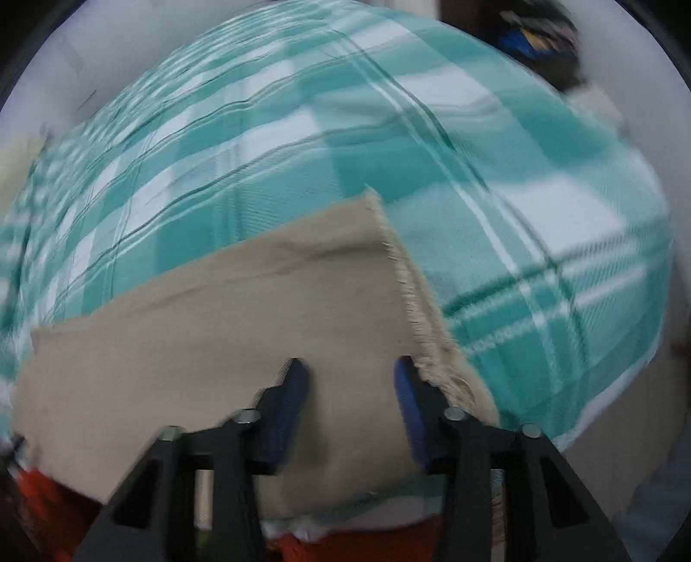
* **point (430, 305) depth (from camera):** 0.118 metres
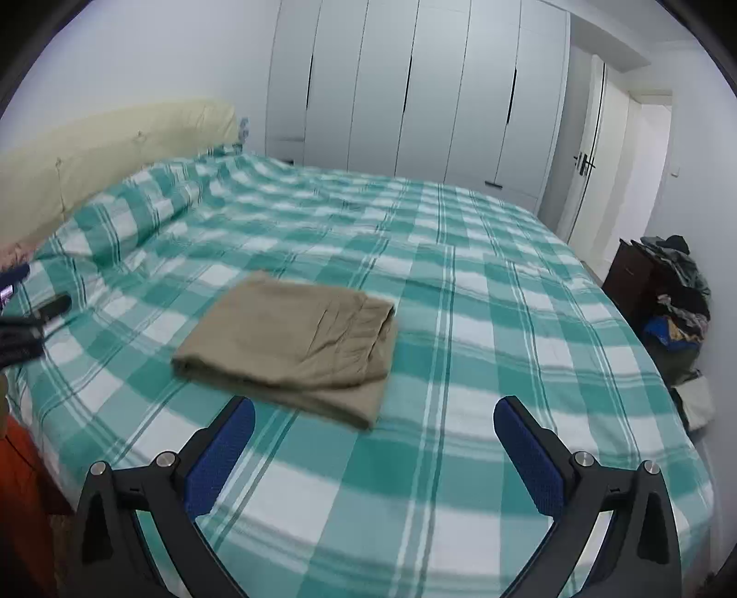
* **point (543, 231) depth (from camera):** 1.033 metres
